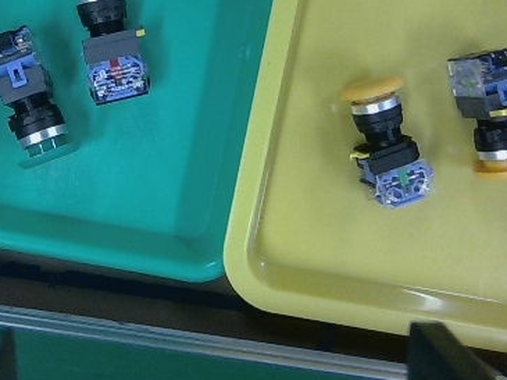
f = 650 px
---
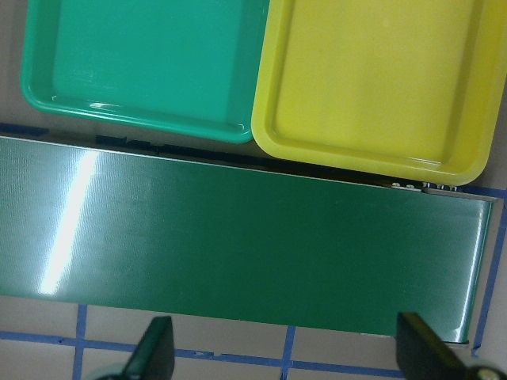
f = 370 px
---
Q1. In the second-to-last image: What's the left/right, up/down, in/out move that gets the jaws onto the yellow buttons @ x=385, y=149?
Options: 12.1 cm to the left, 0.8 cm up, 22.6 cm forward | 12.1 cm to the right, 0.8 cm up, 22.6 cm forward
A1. 12.1 cm to the right, 0.8 cm up, 22.6 cm forward

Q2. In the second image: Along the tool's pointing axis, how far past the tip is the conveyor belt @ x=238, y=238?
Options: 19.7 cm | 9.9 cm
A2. 19.7 cm

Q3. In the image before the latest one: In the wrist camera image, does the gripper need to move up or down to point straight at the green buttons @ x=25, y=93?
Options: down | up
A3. up

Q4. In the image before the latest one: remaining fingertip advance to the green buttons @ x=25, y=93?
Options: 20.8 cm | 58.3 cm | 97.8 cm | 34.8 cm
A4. 20.8 cm

